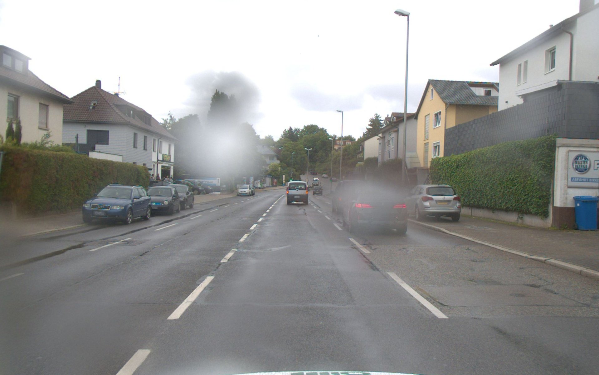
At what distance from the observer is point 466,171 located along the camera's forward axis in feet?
82.0

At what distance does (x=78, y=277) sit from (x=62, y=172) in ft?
47.8

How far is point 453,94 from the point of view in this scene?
47978 mm

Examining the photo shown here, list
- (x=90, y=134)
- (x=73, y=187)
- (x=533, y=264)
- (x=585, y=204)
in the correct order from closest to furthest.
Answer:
(x=533, y=264), (x=585, y=204), (x=73, y=187), (x=90, y=134)

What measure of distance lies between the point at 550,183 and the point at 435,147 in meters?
33.1

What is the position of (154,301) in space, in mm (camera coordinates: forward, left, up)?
(6676, 1987, -1474)

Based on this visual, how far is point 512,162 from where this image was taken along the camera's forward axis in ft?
65.3

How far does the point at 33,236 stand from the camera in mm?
15125

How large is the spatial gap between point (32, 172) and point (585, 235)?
18.9 meters

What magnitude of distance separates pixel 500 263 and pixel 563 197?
826 cm

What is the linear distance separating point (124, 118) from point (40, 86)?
15.8 metres

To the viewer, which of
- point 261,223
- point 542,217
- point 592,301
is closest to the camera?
point 592,301

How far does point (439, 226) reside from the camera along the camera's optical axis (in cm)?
1835

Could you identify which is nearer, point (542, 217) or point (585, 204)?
point (585, 204)

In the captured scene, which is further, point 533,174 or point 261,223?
point 261,223

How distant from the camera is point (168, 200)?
25.6m

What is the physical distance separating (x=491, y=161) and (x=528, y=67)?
11147mm

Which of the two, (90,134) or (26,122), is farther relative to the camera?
(90,134)

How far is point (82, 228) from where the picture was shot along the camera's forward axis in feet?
58.8

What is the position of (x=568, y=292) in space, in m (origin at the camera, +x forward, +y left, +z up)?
(7.56, -3.96, -1.54)

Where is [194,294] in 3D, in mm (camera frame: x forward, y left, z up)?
(7106, 1549, -1475)

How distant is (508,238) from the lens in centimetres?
1451

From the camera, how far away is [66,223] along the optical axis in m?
19.0
